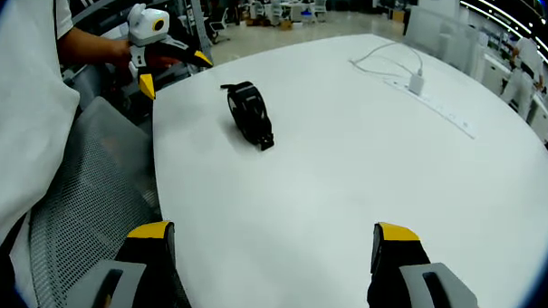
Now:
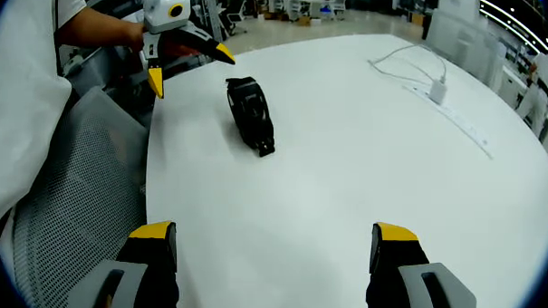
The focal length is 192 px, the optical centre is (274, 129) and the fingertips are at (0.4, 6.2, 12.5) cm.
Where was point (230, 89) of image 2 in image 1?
[231, 93]
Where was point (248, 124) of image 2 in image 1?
[249, 122]
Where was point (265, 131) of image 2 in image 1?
[264, 128]
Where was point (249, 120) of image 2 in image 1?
[250, 119]
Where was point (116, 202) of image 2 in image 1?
[127, 205]
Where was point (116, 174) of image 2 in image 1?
[125, 178]
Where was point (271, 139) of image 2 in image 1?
[270, 134]
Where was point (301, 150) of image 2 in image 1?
[297, 143]
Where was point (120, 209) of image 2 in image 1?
[131, 212]
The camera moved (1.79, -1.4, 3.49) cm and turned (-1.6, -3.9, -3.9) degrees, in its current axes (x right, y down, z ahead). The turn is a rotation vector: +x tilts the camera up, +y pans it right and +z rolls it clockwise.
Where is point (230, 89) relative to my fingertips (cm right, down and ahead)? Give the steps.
Match in image 1: (231, 93)
Lens distortion: small
With the camera's turn undone = (231, 93) rotated by (1.6, 3.9, 3.9) degrees = (247, 86)
Shift in x = 247 - 230 = 17 px
Pixels from centre = 247 - 274 = -27 px
Depth = (focal length · move right - pixels from centre · move ahead) / shift = (192 · 1.79 - (-27) · 3.49) / 17 = (343.68 - (-94.23)) / 17 = 437.91 / 17 = 25.8 cm
Right of the camera ≈ -6.1 cm
Down from the camera ≈ -5.6 cm
From the fingertips = (right, down, depth) - fingertips = (-6.1, -5.6, 25.8) - (0.4, 6.2, 12.5) = (-6.5, -11.8, 13.3) cm
Between the fingers? no
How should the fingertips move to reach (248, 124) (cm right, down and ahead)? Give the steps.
Match in image 1: (249, 122)
Lens distortion: small
With the camera's turn undone = (249, 122) rotated by (1.6, 3.9, 3.9) degrees = (263, 115)
Shift in x = 263 - 248 = 15 px
Pixels from centre = 263 - 274 = -11 px
Depth = (focal length · move right - pixels from centre · move ahead) / shift = (192 · 1.79 - (-11) · 3.49) / 15 = (343.68 - (-38.39)) / 15 = 382.07 / 15 = 25.5 cm
Right of the camera = (x - centre x) · depth / focal length = (248 - 274) · 25.5 / 192 = -3.5 cm
Down from the camera = (y - centre y) · depth / focal length = (124 - 129) · 25.5 / 192 = -0.7 cm
From the fingertips = (right, down, depth) - fingertips = (-3.5, -0.7, 25.5) - (0.4, 6.2, 12.5) = (-3.9, -6.9, 13.0) cm
Between the fingers? no
